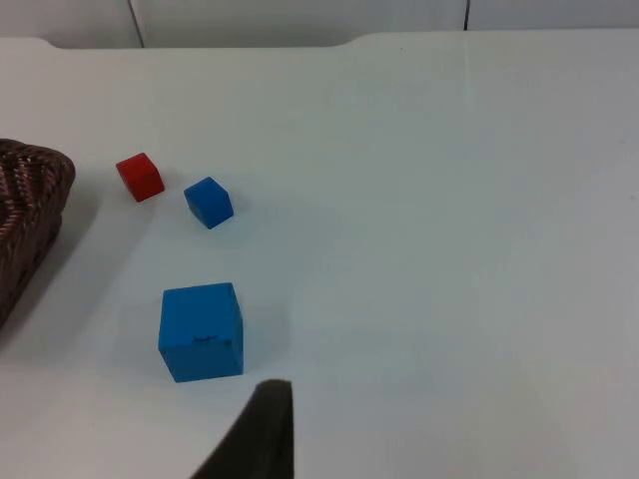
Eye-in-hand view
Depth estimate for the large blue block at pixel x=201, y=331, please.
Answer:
41.1 cm
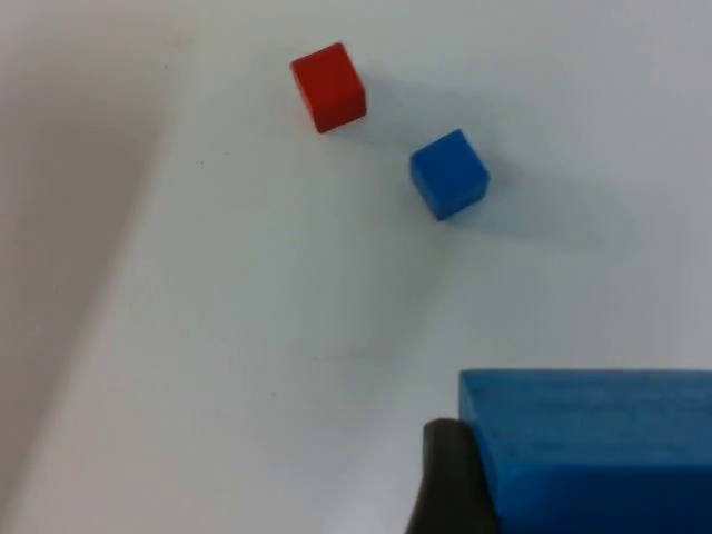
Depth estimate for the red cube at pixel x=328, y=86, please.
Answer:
34.7 cm
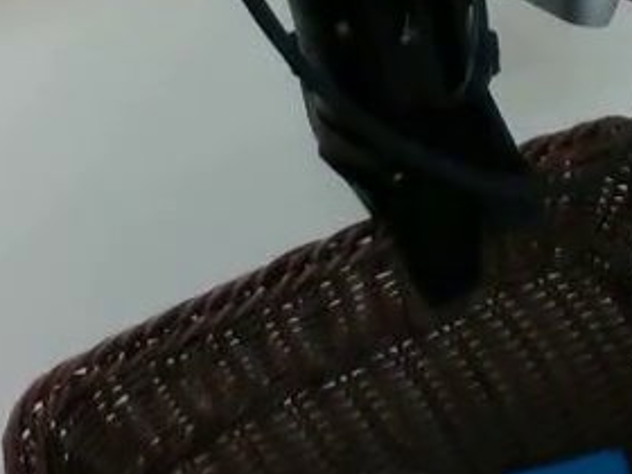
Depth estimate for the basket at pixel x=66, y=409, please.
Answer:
50.3 cm
